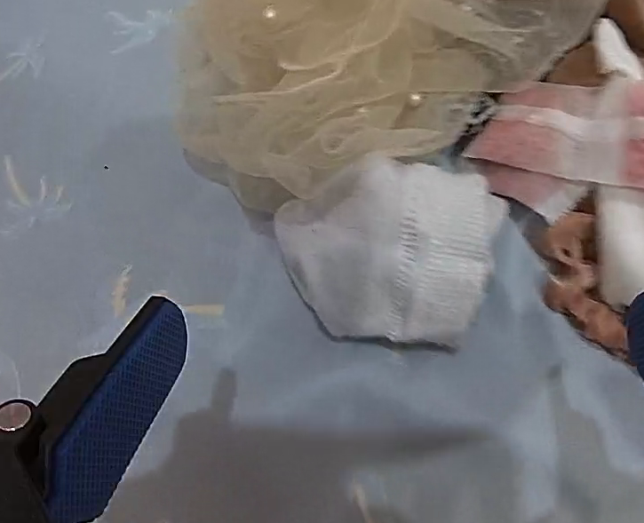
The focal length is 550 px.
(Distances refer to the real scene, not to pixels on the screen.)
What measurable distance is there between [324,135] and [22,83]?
7.48 inches

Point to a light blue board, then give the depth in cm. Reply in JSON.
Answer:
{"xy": [39, 111], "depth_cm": 23.5}

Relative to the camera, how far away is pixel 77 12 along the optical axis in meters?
0.27

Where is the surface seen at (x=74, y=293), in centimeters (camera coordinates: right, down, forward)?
(-9.5, 1.6, 19.5)

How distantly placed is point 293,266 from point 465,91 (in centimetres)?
8.1

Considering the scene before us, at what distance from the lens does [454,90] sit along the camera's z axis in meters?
0.17

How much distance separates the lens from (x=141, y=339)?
0.10 m

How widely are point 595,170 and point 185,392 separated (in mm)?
152

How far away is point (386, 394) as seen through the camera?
0.554ft

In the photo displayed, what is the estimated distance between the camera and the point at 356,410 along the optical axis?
6.62 inches

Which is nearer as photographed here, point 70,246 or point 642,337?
point 642,337

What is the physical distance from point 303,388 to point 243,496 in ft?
0.14

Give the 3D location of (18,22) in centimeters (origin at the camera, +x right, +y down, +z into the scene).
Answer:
(-19.0, -12.9, 27.1)

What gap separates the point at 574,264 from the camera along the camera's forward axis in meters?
0.17

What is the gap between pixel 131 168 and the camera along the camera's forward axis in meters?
0.21

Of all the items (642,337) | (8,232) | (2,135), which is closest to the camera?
(642,337)

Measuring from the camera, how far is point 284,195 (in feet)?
0.61

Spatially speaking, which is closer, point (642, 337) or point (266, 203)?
point (642, 337)
